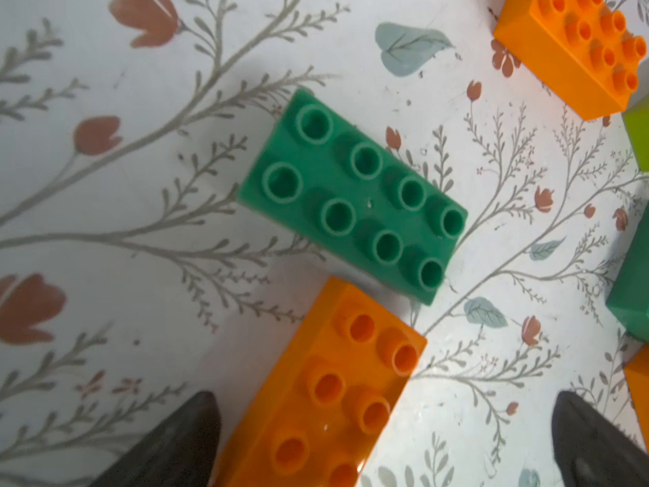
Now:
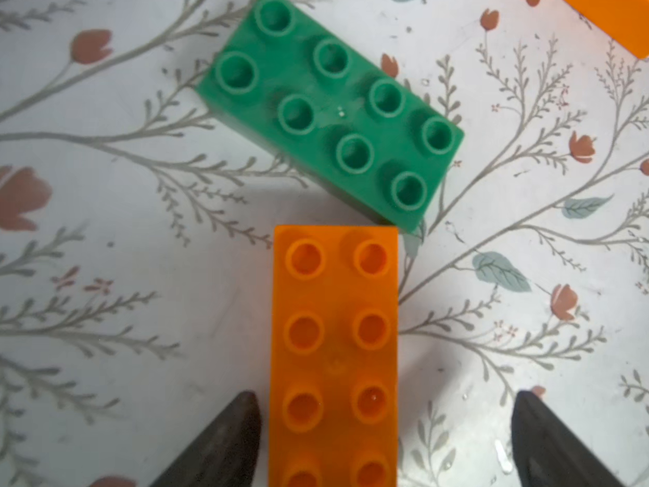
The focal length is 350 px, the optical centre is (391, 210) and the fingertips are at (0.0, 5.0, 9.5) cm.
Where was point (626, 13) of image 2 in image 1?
[580, 90]
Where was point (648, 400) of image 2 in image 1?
[587, 397]
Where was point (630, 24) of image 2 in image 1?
[581, 97]
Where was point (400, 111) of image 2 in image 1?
[422, 204]
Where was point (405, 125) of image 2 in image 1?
[422, 211]
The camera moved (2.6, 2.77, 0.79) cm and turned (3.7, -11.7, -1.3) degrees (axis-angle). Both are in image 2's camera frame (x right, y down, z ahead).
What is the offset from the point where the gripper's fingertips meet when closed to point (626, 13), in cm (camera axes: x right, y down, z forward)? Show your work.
Match in image 1: (580, 90)
Lens distortion: small
With the camera's turn undone = (580, 90) rotated by (-3.7, 11.7, 1.3) degrees = (683, 105)
Parallax in y = 105 - 13 = 92 px
Pixels from centre = 105 - 210 = -105 px
Depth = (focal length × move down - pixels from centre × move ahead) / parallax = (350 × 2.77 - (-105) × 0.79) / 92 = (969.5 - (-82.95)) / 92 = 1052.45 / 92 = 11.4 cm
Right of the camera ≈ 7.7 cm
Down from the camera ≈ -6.0 cm
From the fingertips = (right, down, depth) - fingertips = (7.7, -6.0, 11.4) - (0.0, 5.0, 9.5) = (7.7, -11.0, 1.9) cm
Would closing now pinch that exact spot? no
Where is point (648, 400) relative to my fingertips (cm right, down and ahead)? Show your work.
Match in image 1: (587, 397)
Lens distortion: small
With the camera's turn undone = (587, 397) rotated by (-3.7, 11.7, 1.3) degrees = (701, 466)
Parallax in y = 466 - 400 = 66 px
Pixels from centre = 466 - 210 = 256 px
Depth = (focal length × move down - pixels from centre × move ahead) / parallax = (350 × 2.77 - 256 × 0.79) / 66 = (969.5 - 202.24) / 66 = 767.26 / 66 = 11.6 cm
Right of the camera ≈ 8.6 cm
Down from the camera ≈ 5.9 cm
From the fingertips = (right, down, depth) - fingertips = (8.6, 5.9, 11.6) - (0.0, 5.0, 9.5) = (8.6, 0.9, 2.1) cm
Would closing now pinch that exact spot? no
